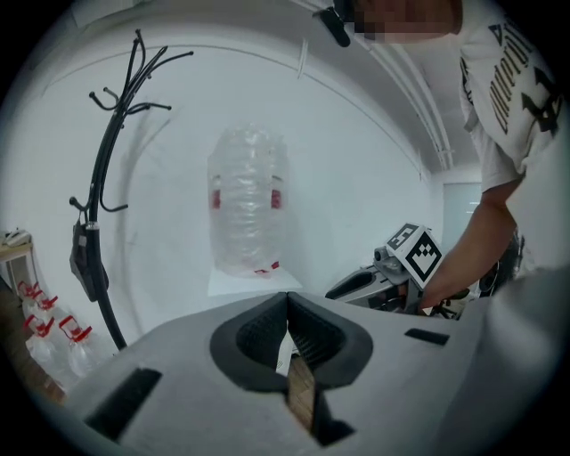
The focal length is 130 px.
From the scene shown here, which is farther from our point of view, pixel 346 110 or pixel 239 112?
pixel 346 110

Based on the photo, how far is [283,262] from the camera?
2.231 ft

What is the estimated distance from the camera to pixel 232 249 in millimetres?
397

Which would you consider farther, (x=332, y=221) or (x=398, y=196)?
(x=398, y=196)

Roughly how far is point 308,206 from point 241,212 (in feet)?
1.39

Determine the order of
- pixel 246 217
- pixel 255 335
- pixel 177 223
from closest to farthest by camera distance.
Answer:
pixel 255 335 < pixel 246 217 < pixel 177 223

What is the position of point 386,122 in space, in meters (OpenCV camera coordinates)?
(1.067, -1.128, 1.007)

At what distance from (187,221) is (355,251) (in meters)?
1.02

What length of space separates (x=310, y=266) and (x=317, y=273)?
7.5 cm

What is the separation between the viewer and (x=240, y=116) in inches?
21.63

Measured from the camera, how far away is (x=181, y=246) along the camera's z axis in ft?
1.63

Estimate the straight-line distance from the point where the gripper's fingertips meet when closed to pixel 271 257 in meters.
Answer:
0.35

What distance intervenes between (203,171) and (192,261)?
0.40 metres

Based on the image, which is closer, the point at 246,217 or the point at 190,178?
the point at 246,217

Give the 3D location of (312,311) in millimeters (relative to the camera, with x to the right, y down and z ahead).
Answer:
(16, 50, 72)

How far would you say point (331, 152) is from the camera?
0.76 metres

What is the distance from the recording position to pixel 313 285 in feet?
2.50

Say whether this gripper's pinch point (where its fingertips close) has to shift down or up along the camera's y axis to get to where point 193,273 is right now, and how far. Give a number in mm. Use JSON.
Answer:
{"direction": "down", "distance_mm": 153}

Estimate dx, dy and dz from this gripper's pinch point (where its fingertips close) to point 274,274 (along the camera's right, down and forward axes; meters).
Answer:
(-0.049, 0.118, 0.366)

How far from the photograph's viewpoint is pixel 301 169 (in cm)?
68.5

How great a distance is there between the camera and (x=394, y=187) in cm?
109.3

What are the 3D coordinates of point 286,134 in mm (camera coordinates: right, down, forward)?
(2, -506, 642)

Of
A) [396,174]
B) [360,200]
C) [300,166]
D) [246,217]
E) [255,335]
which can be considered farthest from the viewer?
[396,174]

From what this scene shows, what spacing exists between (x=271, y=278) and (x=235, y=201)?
28.2 centimetres

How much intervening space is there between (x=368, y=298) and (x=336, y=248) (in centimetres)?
67.1

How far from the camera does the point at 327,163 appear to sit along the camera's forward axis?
2.453ft

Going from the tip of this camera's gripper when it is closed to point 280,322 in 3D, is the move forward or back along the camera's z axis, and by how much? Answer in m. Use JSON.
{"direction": "back", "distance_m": 0.021}
